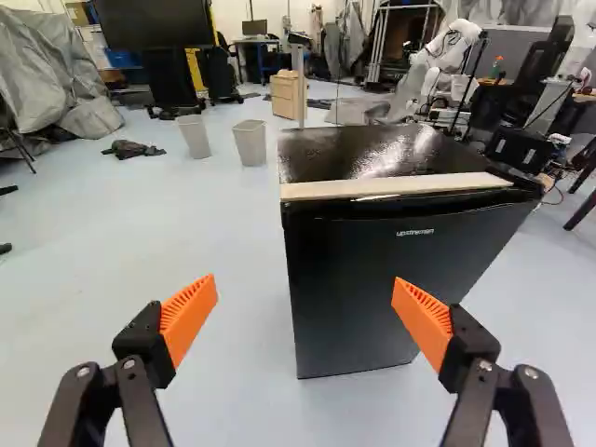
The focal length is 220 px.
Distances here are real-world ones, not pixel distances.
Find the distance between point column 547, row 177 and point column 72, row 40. Close to 4.84 m.
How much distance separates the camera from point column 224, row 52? Roughly 4.06 m.
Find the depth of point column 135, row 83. Around 4.79 m.
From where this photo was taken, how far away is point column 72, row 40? 2.48 m, roughly.
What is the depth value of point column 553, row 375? Point column 553, row 375 sits about 0.85 m away.
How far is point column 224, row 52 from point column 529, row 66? Close to 4.52 m.
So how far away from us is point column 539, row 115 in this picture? I'd estimate 1.33 m.
